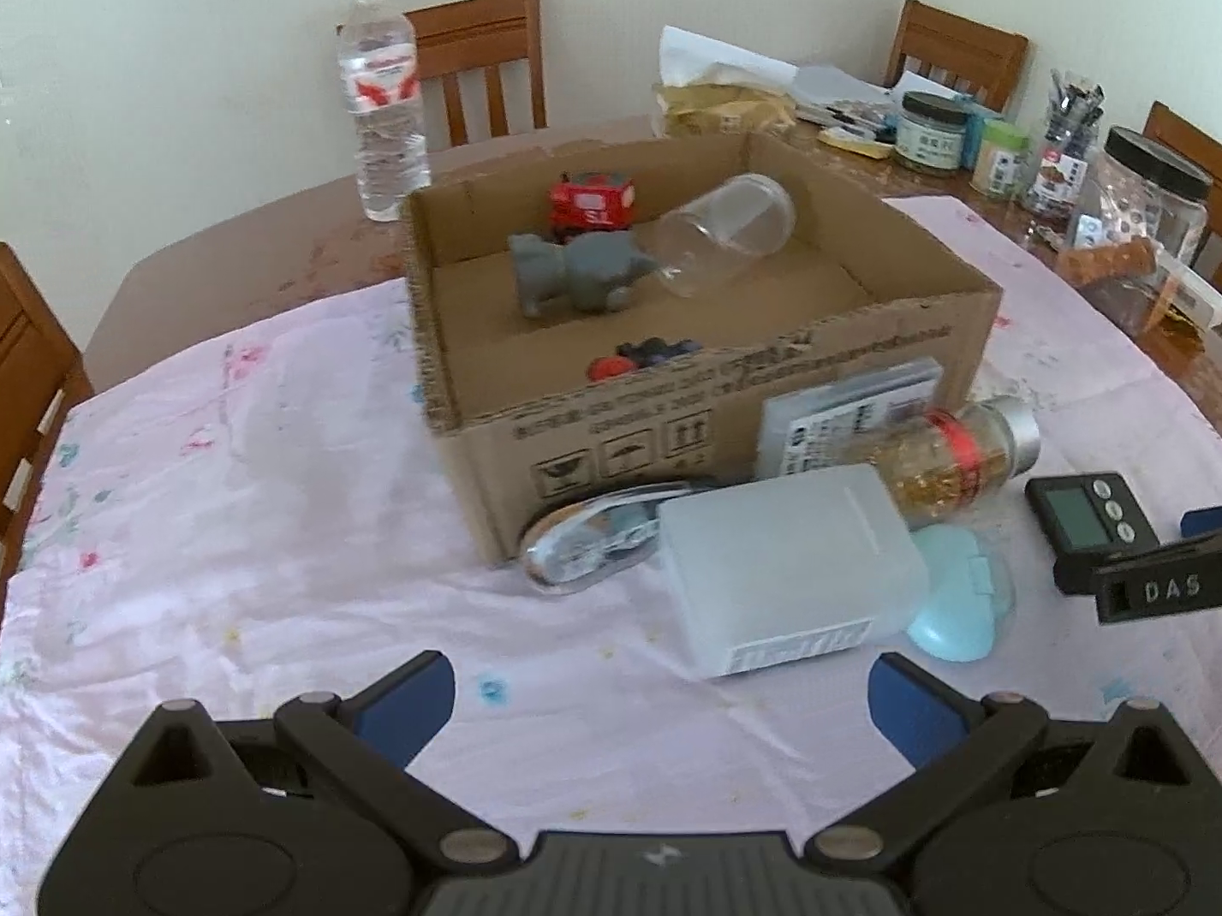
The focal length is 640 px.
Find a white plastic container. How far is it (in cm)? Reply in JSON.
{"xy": [785, 562], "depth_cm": 20.7}
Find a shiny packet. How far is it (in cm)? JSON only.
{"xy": [584, 536], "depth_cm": 22.8}
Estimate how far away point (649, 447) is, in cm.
23.2
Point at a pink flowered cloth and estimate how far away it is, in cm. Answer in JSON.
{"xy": [241, 489], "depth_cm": 27.0}
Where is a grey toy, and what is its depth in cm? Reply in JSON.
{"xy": [575, 270], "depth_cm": 30.6}
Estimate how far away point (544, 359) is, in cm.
30.4
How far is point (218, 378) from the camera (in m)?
0.328
